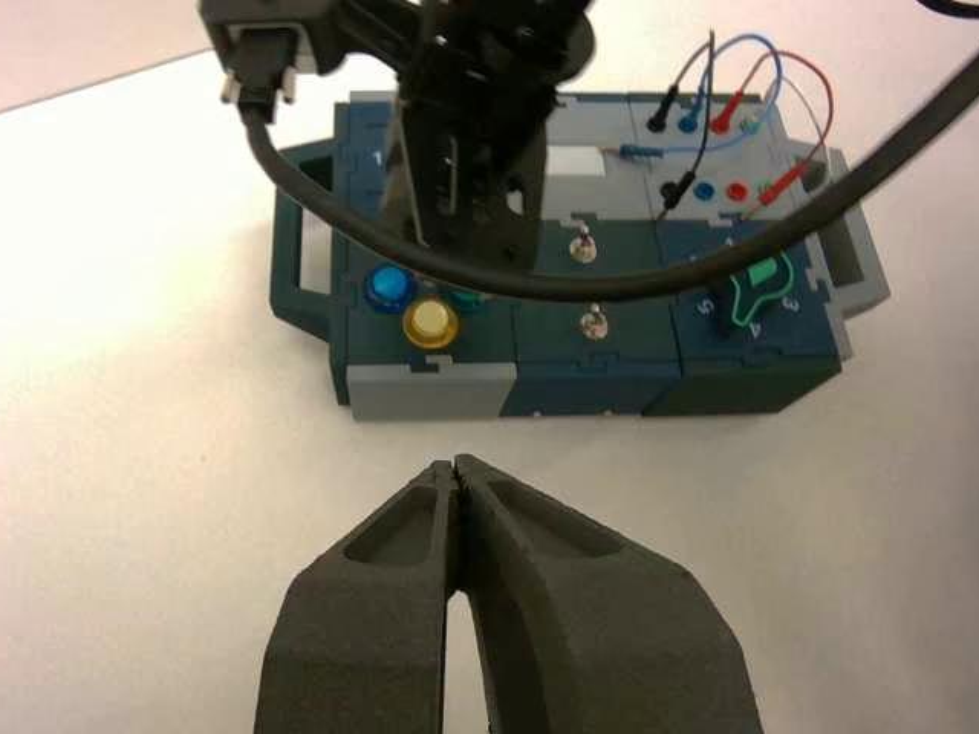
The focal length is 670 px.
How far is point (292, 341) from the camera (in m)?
0.48
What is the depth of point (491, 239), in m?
0.25
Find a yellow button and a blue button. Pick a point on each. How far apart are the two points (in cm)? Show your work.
Yellow button: pixel (432, 324), depth ~ 38.8 cm
Blue button: pixel (390, 283), depth ~ 39.7 cm
Gap in the image plane ~ 3.5 cm
Depth gap = 39.7 - 38.8 = 0.9 cm
Straight-line distance = sqrt(gap in the image plane**2 + depth gap**2) = sqrt(3.5**2 + 0.9**2) = 3.6 cm
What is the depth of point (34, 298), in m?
0.49
